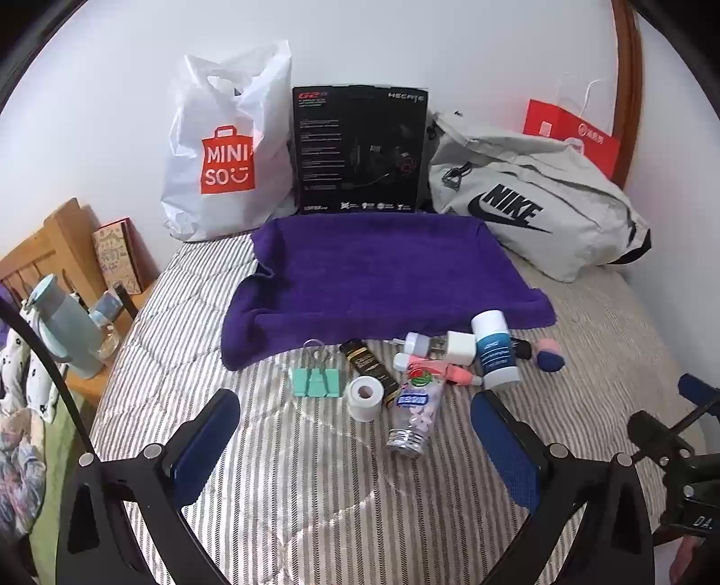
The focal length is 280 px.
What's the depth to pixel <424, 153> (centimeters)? 43.1 cm.
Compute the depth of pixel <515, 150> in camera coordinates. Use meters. 0.333 m.
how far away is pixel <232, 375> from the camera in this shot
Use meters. 0.252 m.
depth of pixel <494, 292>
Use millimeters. 331 mm.
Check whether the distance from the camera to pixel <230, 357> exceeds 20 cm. Yes.
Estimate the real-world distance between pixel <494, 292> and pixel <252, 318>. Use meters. 0.295 m.
